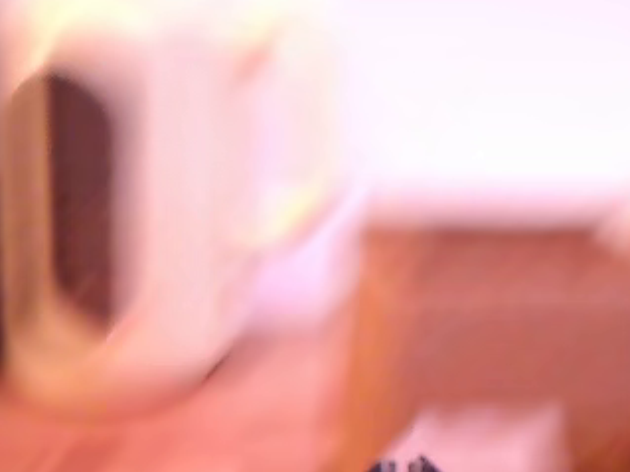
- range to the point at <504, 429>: 39 cm.
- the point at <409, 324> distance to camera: 37 cm.
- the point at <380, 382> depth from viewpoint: 37 cm.
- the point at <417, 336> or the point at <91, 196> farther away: The point at <91, 196>.
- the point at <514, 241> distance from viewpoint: 48 cm.
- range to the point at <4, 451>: 57 cm.
